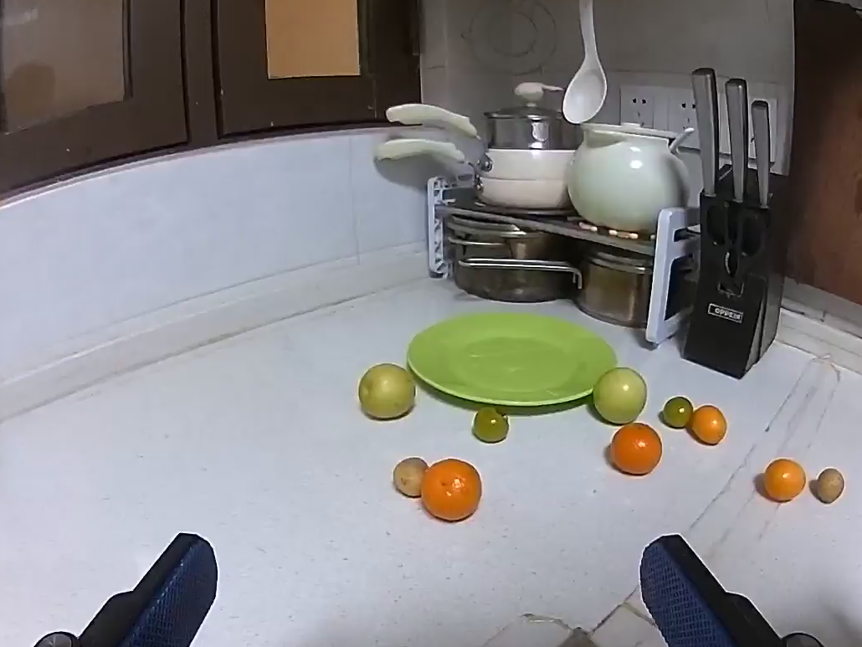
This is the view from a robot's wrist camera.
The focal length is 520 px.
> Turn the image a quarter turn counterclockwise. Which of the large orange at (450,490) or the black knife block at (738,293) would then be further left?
The black knife block
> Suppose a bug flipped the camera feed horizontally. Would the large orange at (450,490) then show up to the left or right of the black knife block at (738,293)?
Right
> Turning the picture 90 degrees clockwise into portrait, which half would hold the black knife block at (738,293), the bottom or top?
Bottom
